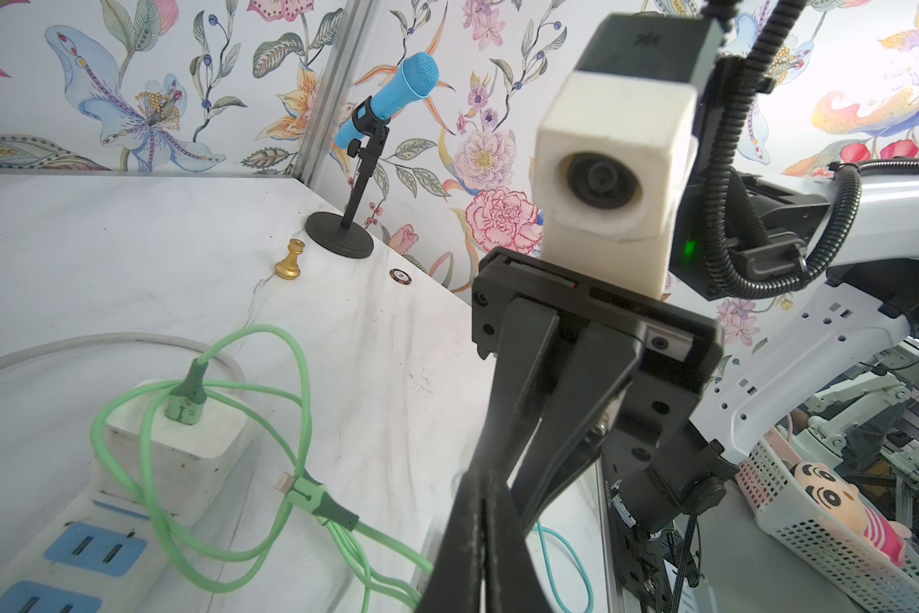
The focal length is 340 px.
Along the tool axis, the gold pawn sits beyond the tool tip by 34.6 centimetres.
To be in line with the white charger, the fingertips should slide 15.0 centimetres left.
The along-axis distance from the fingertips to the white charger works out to 5.5 centimetres.
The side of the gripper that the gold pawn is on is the left.
